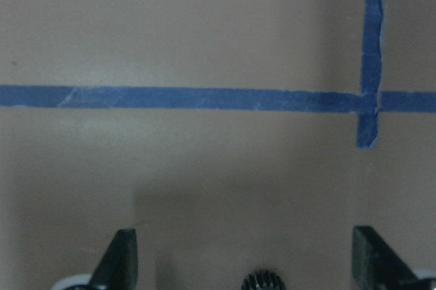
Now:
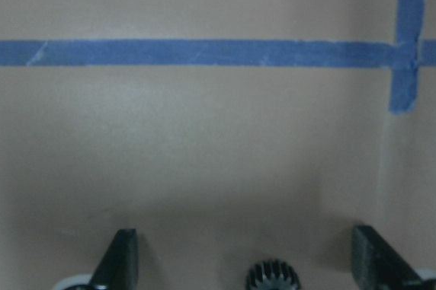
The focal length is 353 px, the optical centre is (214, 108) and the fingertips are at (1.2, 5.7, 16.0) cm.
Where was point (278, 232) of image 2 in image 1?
[268, 247]
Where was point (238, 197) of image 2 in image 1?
[235, 217]
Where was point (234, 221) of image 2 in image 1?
[231, 237]
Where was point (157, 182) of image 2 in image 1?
[166, 206]
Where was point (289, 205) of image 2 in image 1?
[277, 224]
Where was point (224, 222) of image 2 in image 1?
[222, 239]
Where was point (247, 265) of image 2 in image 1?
[242, 275]
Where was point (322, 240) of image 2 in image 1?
[304, 254]
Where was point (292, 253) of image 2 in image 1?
[280, 264]
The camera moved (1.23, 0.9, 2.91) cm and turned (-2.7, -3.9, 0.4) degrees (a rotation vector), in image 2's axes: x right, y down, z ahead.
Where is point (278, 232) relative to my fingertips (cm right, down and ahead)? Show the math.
Same point in image 1: (268, 247)
Lens distortion: small
Without the rotation = (268, 247) rotated by (2.7, 3.9, -0.4) degrees = (293, 229)
Parallax in x = 293 − 278 = 15 px
Pixels from centre = 293 − 214 = 79 px
Depth = (focal length × move right − pixels from centre × move ahead) ÷ parallax = (353 × 1.23 − 79 × 2.91) ÷ 15 = (434.19 − 229.89) ÷ 15 = 204.3 ÷ 15 = 13.6 cm
Right of the camera = (x − centre x) × depth ÷ focal length = (278 − 214) × 13.6 ÷ 353 = 2.5 cm
Down from the camera = (y − centre y) × depth ÷ focal length = (232 − 108) × 13.6 ÷ 353 = 4.8 cm
Offset = (right, down, depth) − fingertips = (2.5, 4.8, 13.6) − (1.2, 5.7, 16.0) = (1.3, -0.9, -2.4) cm
Would closing now pinch that exact spot? maybe
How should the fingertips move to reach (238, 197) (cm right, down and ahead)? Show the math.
Same point in image 1: (235, 217)
Lens distortion: small
Without the rotation = (235, 217) rotated by (2.7, 3.9, -0.4) degrees = (260, 199)
Parallax in x = 260 − 238 = 22 px
Pixels from centre = 260 − 214 = 46 px
Depth = (focal length × move right − pixels from centre × move ahead) ÷ parallax = (353 × 1.23 − 46 × 2.91) ÷ 22 = (434.19 − 133.86) ÷ 22 = 300.33 ÷ 22 = 13.7 cm
Right of the camera = (x − centre x) × depth ÷ focal length = (238 − 214) × 13.7 ÷ 353 = 0.9 cm
Down from the camera = (y − centre y) × depth ÷ focal length = (197 − 108) × 13.7 ÷ 353 = 3.5 cm
Offset = (right, down, depth) − fingertips = (0.9, 3.5, 13.7) − (1.2, 5.7, 16.0) = (-0.3, -2.2, -2.3) cm
Would closing now pinch that exact spot? no
